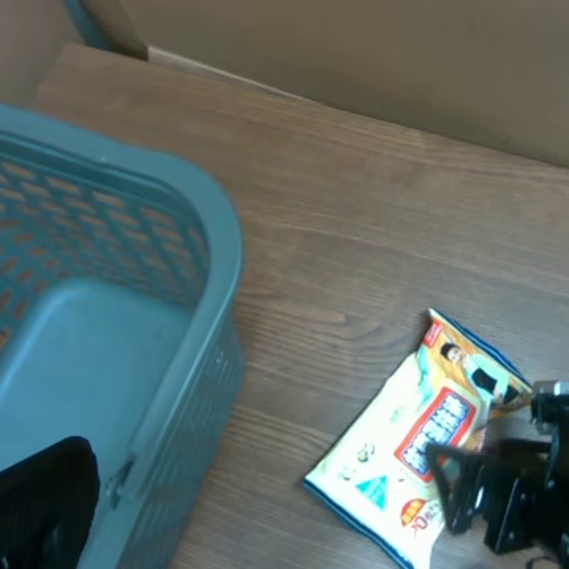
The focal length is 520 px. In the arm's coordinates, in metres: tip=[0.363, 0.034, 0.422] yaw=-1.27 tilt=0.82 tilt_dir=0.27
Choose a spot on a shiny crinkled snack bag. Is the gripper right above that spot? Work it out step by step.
Shiny crinkled snack bag: pixel (454, 386)
Going straight down, the gripper lands at: (336, 476)
Offset right in the picture: about 0.113 m
Offset up in the picture: about 0.083 m
Picture right, in the arm's axes = (cos(yaw), sin(yaw)) = (cos(-1.27), sin(-1.27)) = (0.296, -0.955)
Picture up, in the arm's axes = (-sin(yaw), cos(yaw)) = (0.955, 0.296)
Move = offset right * picture right + offset up * picture up = 0.113 * (0.296, -0.955) + 0.083 * (0.955, 0.296) = (0.113, -0.083) m
Target = tip + move = (0.363, 0.034) + (0.113, -0.083) = (0.476, -0.049) m
Length of the move = sqrt(0.113^2 + (-0.083)^2) = 0.140 m
Lined up (within 0.02 m)? 0.140 >= 0.02, so no
